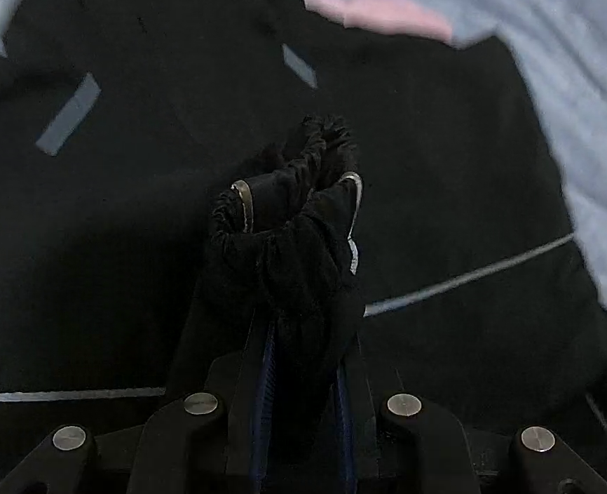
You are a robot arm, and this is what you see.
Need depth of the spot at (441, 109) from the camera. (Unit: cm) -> Depth: 27.9 cm.
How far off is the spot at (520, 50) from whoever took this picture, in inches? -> It's about 13.9 in away.
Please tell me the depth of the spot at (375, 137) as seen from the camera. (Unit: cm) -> I'd estimate 25.2 cm.
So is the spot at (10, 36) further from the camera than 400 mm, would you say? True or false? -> False
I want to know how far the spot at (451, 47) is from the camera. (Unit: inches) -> 12.4 in from the camera.
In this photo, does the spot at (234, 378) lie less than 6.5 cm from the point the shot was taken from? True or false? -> False
